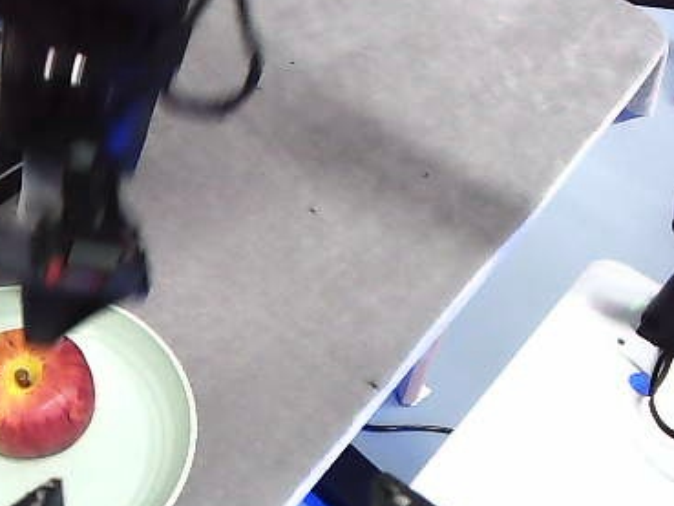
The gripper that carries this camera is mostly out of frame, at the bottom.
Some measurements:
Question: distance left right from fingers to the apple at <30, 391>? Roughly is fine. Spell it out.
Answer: Left: one hundred one millimetres

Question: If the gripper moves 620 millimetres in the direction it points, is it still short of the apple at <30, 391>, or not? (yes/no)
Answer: No

